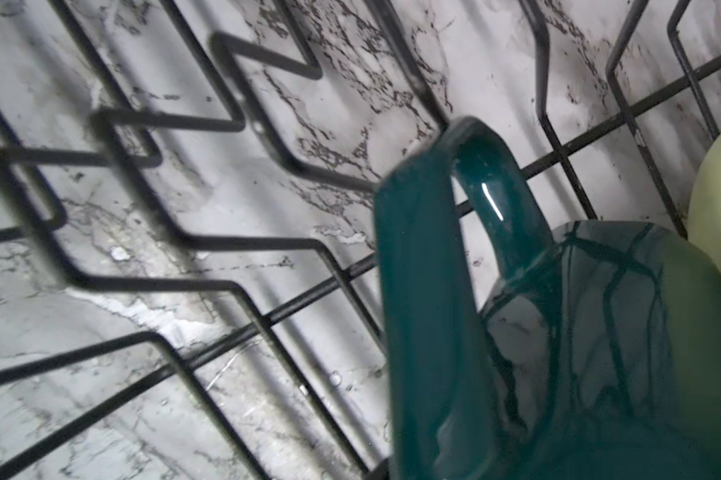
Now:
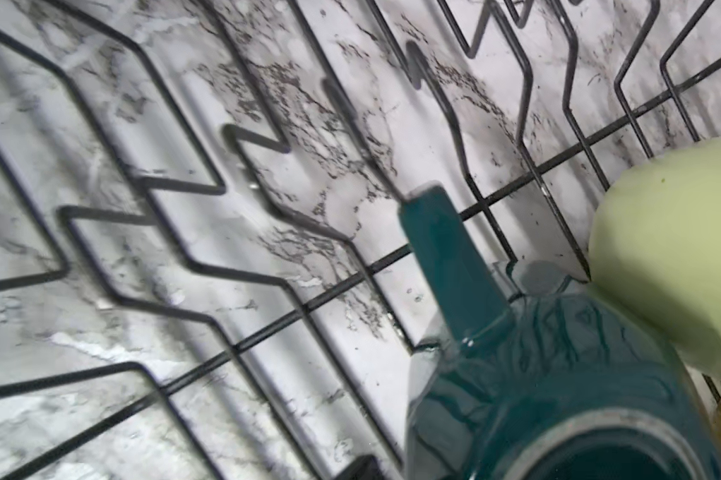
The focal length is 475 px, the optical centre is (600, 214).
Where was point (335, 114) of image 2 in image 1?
[377, 30]
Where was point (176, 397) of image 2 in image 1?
[202, 371]
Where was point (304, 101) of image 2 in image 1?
[340, 12]
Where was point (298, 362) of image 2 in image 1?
[341, 330]
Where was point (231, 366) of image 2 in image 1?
[261, 338]
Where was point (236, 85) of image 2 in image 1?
out of view
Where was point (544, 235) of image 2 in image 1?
[631, 193]
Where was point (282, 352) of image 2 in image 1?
[323, 319]
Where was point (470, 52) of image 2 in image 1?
out of view
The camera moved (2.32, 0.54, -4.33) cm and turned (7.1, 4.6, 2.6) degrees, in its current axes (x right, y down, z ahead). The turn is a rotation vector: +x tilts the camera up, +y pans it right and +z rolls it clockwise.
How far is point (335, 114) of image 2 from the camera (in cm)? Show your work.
Match in image 1: (377, 30)
Lens distortion: small, but non-square pixels can throw off triangulation
Depth by eye ≈ 20.5 cm
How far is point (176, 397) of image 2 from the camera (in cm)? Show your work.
Match in image 1: (202, 371)
Lens distortion: small, but non-square pixels can throw off triangulation
Depth by eye ≈ 18.7 cm
